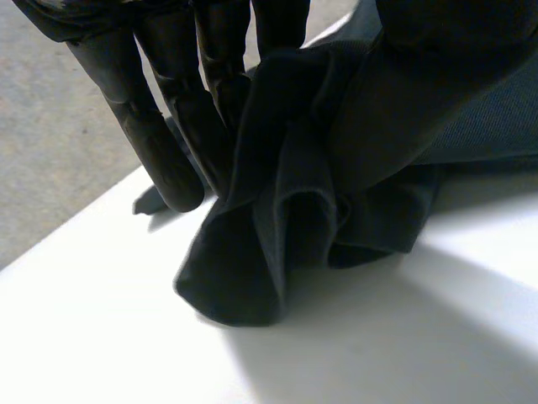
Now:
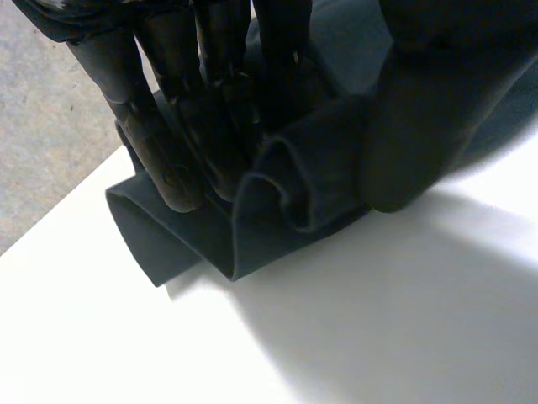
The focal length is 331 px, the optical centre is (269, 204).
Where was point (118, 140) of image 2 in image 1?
[129, 167]
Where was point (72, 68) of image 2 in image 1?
[90, 92]
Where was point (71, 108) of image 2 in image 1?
[84, 132]
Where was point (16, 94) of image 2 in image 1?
[29, 114]
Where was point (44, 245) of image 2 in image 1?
[35, 276]
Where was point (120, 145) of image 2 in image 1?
[131, 172]
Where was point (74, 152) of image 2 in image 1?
[81, 176]
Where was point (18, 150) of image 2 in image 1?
[23, 170]
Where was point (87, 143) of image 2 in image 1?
[96, 168]
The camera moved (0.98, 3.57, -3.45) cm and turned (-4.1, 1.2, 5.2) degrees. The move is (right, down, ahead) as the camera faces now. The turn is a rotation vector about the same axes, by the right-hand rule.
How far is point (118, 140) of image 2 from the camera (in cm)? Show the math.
In image 1: (129, 167)
Lens distortion: small
Without the rotation = (129, 167) rotated by (4.1, -1.2, -5.2) degrees = (115, 156)
Disparity in y = 156 - 140 = 16 px
Pixels from centre = 156 - 204 = -48 px
Depth = (focal length * move down - pixels from centre * move ahead) / disparity = (331 * 3.57 - (-48) * (-3.45)) / 16 = (1181.67 - 165.6) / 16 = 1016.07 / 16 = 63.5 cm
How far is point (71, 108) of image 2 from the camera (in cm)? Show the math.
In image 1: (84, 132)
Lens distortion: small
Without the rotation = (84, 132) rotated by (4.1, -1.2, -5.2) degrees = (65, 124)
Disparity in y = 124 - 108 = 16 px
Pixels from centre = 124 - 204 = -80 px
Depth = (focal length * move down - pixels from centre * move ahead) / disparity = (331 * 3.57 - (-80) * (-3.45)) / 16 = (1181.67 - 276) / 16 = 905.67 / 16 = 56.6 cm
